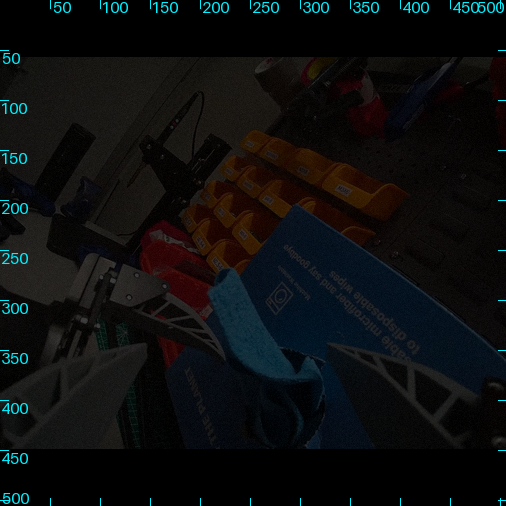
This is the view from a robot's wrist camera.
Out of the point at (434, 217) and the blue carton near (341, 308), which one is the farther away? The point at (434, 217).
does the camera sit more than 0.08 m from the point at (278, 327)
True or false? True.
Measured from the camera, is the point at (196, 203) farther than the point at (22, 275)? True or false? True.
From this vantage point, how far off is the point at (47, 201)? 0.555 m.
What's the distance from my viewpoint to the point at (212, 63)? 1.803 m.
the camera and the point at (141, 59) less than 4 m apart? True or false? True.
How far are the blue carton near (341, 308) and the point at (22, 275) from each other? 0.469 m.
